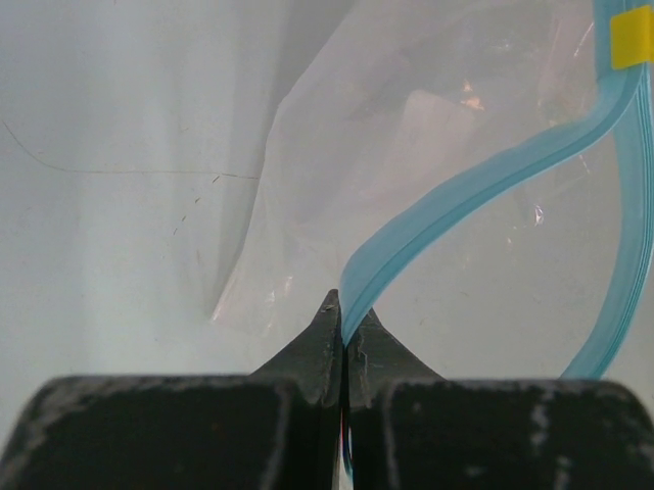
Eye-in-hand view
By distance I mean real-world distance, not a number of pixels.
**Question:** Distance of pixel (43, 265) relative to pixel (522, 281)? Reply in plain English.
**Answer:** About 33.8 centimetres apart.

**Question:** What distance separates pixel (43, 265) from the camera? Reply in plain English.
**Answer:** It's roughly 31.0 centimetres from the lens.

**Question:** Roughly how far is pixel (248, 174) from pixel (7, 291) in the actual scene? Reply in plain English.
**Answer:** 18.5 centimetres

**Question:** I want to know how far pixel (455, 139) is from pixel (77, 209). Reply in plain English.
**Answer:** That's roughly 26.0 centimetres.

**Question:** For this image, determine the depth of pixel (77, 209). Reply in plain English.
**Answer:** I'd estimate 30.4 centimetres.

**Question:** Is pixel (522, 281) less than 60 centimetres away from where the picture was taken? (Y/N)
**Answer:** Y

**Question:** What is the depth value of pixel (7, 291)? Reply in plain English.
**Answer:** Somewhere near 31.2 centimetres.

